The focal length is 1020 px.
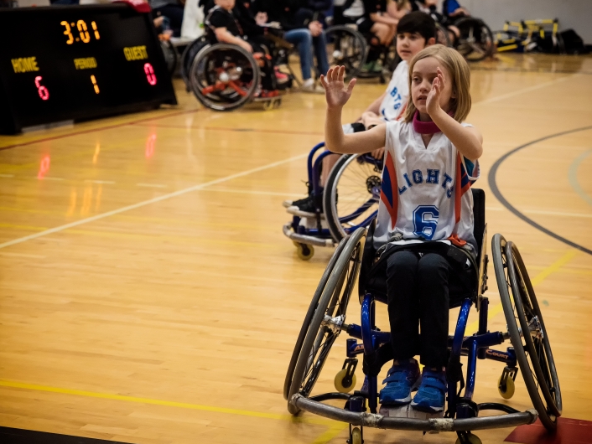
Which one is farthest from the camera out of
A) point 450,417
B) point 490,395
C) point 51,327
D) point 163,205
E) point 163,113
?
point 163,113

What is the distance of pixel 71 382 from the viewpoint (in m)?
3.19

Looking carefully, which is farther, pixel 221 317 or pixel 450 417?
pixel 221 317

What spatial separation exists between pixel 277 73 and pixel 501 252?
8617 millimetres

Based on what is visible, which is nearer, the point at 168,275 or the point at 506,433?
the point at 506,433

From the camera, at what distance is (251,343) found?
11.8 feet

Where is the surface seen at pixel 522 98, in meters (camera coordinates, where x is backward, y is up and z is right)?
(-11.24, 1.37, 2.51)

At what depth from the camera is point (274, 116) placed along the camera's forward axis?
970cm

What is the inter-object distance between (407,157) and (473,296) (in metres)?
0.43

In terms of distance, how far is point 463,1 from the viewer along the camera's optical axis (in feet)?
59.7

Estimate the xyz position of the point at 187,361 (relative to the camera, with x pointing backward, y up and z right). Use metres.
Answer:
(-3.39, -0.46, -0.36)

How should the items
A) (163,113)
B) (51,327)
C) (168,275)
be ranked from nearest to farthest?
(51,327) < (168,275) < (163,113)

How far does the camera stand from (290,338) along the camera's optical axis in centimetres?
364

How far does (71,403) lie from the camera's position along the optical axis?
9.88 ft

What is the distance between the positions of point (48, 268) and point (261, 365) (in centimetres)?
158

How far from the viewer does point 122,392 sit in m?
3.11

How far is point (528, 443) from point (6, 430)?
1.42m

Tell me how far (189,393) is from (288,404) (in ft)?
1.29

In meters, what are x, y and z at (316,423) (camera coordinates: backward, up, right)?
(-2.87, -0.57, 0.06)

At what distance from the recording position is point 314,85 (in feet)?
39.2

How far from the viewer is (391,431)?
2821 mm

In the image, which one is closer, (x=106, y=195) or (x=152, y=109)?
(x=106, y=195)

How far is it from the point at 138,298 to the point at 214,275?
0.46 m
